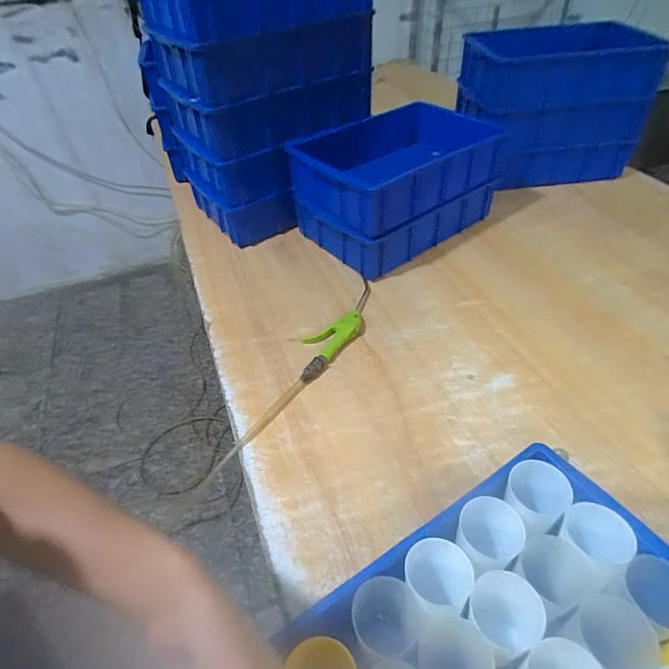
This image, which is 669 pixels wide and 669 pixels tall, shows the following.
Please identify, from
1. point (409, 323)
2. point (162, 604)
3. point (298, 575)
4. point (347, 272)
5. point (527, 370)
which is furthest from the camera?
point (347, 272)

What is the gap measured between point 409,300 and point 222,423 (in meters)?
0.95

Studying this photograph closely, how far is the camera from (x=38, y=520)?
1.017 ft

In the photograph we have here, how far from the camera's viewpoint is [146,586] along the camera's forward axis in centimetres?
29.3

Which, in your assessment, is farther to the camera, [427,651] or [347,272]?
[347,272]

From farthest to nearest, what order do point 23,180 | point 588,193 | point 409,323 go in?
point 23,180 → point 588,193 → point 409,323

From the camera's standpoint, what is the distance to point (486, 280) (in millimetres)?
890

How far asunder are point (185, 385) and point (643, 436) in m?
1.43

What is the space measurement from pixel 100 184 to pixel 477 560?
7.690 ft

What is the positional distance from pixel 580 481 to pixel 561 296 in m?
0.48

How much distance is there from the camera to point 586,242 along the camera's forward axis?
1.01 meters

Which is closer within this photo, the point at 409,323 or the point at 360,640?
the point at 360,640

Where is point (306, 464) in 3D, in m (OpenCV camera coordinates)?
(-0.038, 0.181, 0.612)

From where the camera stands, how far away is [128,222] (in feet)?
7.20

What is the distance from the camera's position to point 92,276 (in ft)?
7.52

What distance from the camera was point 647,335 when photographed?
0.79m

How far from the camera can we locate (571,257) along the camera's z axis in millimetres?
964

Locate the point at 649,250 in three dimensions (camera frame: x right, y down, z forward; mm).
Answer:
(729, -195, 1019)

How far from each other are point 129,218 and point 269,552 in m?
2.09

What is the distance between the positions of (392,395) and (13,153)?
217.5 cm

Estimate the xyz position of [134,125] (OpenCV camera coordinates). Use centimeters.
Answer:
(-84.0, -87.6, 184.7)

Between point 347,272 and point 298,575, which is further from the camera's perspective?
point 347,272

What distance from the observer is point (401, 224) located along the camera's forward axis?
84.3 centimetres
